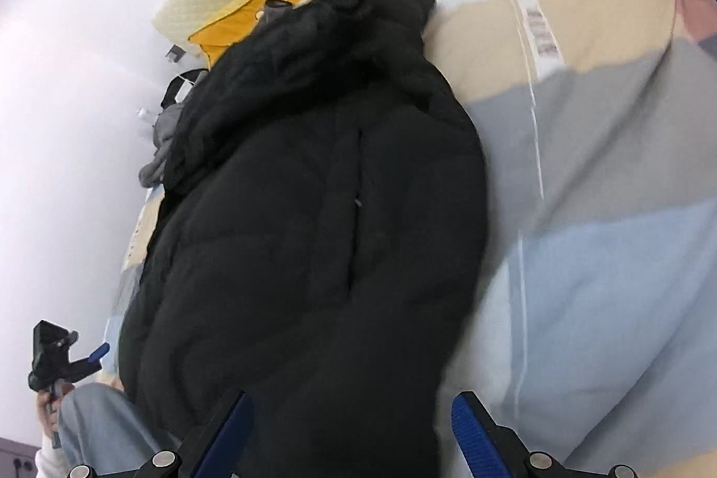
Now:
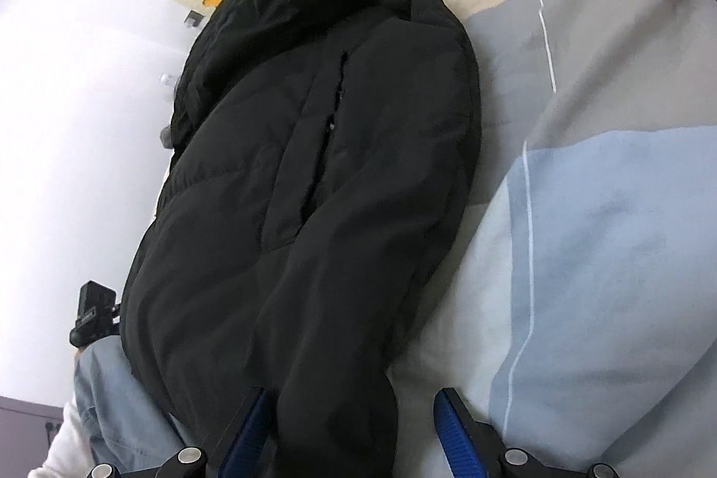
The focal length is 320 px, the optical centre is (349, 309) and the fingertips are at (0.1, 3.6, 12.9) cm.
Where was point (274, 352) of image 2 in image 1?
[332, 396]
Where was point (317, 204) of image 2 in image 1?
[358, 274]
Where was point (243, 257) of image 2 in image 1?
[289, 315]
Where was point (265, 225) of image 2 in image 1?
[309, 288]
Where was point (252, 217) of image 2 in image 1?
[294, 279]
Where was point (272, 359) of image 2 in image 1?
[329, 402]
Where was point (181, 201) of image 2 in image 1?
[206, 254]
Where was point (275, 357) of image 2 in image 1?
[332, 400]
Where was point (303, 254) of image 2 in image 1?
[355, 317]
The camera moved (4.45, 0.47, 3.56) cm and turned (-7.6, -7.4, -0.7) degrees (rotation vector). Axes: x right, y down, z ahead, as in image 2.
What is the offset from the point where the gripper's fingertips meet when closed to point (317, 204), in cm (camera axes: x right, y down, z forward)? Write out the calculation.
In image 1: (358, 274)
Lens distortion: small
Corrected for the turn = (358, 274) rotated by (7.6, 7.4, 0.7) degrees = (401, 230)
Disparity in x = 401 − 317 = 84 px
Pixels from centre = 401 − 349 = 52 px
Depth = (focal length × move right − pixels from centre × move ahead) / disparity = (320 × 4.45 − 52 × 3.56) / 84 = (1424 − 185.12) / 84 = 1238.88 / 84 = 14.7 cm
Right of the camera = (x − centre x) × depth / focal length = (317 − 349) × 14.7 / 320 = -1.5 cm
Down from the camera = (y − centre y) × depth / focal length = (204 − 309) × 14.7 / 320 = -4.8 cm
Offset = (right, down, depth) − fingertips = (-1.5, -4.8, 14.7) − (0.1, 3.6, 12.9) = (-1.6, -8.4, 1.8) cm
Would closing now pinch that exact spot? no
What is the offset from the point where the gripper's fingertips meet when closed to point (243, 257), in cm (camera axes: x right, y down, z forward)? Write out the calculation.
In image 1: (289, 315)
Lens distortion: small
Corrected for the turn = (289, 315) rotated by (7.6, 7.4, 0.7) degrees = (331, 272)
Disparity in x = 331 − 243 = 88 px
Pixels from centre = 331 − 349 = -18 px
Depth = (focal length × move right − pixels from centre × move ahead) / disparity = (320 × 4.45 − (-18) × 3.56) / 88 = (1424 − (-64.08)) / 88 = 1488.08 / 88 = 16.9 cm
Right of the camera ≈ -5.8 cm
Down from the camera ≈ -2.9 cm
Offset = (right, down, depth) − fingertips = (-5.8, -2.9, 16.9) − (0.1, 3.6, 12.9) = (-5.9, -6.5, 4.0) cm
Would closing now pinch that exact spot? no
